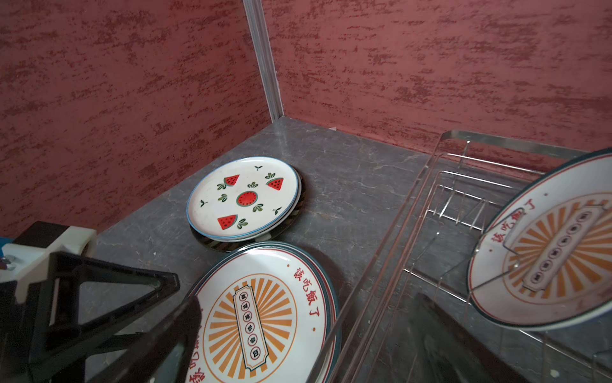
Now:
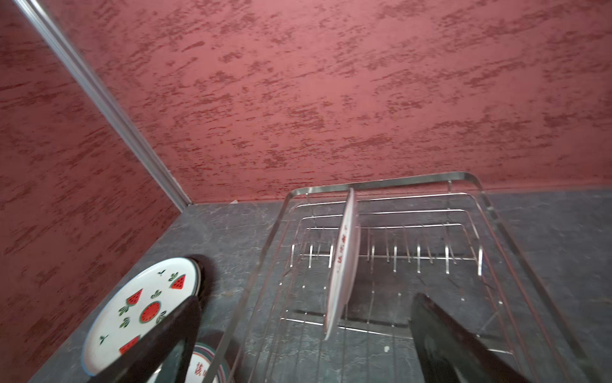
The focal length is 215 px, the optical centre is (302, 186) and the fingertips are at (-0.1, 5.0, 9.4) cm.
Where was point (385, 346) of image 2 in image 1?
[552, 369]
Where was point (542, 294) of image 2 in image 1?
out of view
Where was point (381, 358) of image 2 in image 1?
[544, 379]
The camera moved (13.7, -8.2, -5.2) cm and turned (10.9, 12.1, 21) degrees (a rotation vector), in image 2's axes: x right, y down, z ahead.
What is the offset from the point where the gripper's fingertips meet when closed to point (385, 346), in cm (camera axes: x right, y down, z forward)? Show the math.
Match in image 1: (552, 369)
Lens distortion: small
Corrected for the turn = (552, 369) rotated by (-10.9, -12.1, -21) degrees = (535, 304)
Disparity in x = 535 - 385 = 150 px
Pixels from centre = 535 - 302 = 233 px
Depth = (focal length × move right - pixels from centre × move ahead) / disparity = (215 × 13.7 - 233 × (-5.2)) / 150 = (2945.5 - (-1211.6)) / 150 = 4157.1 / 150 = 27.7 cm
Right of the camera ≈ 10.7 cm
Down from the camera ≈ 19.4 cm
Offset = (right, down, depth) - fingertips = (10.7, 19.4, 27.7) - (-0.1, 5.0, 9.4) = (10.8, 14.4, 18.3) cm
Would the fingertips close on that exact spot? no
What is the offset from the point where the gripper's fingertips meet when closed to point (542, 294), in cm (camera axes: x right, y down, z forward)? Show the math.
Match in image 1: out of view, so can't triangulate
Estimated depth ≈ 19.0 cm
Right of the camera ≈ 21.3 cm
Down from the camera ≈ 8.9 cm
Offset = (right, down, depth) - fingertips = (21.3, 8.9, 19.0) - (-0.1, 5.0, 9.4) = (21.4, 3.9, 9.6) cm
Would the fingertips close on that exact spot? no
